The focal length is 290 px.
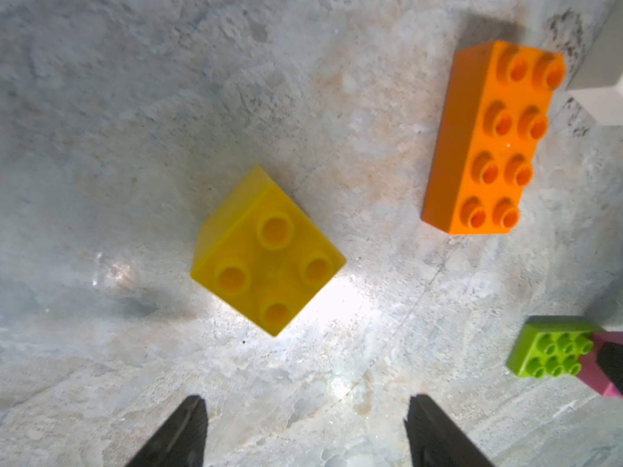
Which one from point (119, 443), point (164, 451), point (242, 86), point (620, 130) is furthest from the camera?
point (620, 130)

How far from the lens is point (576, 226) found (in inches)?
6.53

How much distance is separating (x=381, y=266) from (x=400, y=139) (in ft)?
0.173

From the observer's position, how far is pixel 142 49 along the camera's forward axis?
0.086 m

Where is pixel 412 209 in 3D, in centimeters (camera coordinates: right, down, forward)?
(4.5, -1.0, 13.1)

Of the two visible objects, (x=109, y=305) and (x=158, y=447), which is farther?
(x=109, y=305)

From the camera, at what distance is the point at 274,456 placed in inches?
6.18

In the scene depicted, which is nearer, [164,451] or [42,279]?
[164,451]

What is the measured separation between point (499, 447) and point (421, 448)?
203 mm

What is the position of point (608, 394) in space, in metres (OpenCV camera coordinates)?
(0.186, 0.095, 0.182)

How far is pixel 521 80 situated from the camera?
0.100m

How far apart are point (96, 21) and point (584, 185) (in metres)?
0.220

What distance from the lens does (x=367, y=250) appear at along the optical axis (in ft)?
0.431

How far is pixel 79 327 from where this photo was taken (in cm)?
10.6

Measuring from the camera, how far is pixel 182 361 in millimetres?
123

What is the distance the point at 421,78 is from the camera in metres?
0.114

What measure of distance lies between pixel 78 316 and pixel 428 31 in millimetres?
161

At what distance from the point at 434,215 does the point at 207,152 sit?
0.093 m

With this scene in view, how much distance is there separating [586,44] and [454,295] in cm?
11.9

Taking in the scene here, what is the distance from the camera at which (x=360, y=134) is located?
11.3 centimetres

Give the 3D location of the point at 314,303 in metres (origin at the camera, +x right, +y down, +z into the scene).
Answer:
(0.001, 0.030, 0.132)

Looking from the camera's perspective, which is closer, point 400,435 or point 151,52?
point 151,52

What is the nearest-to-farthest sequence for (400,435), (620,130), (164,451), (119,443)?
(164,451), (119,443), (620,130), (400,435)
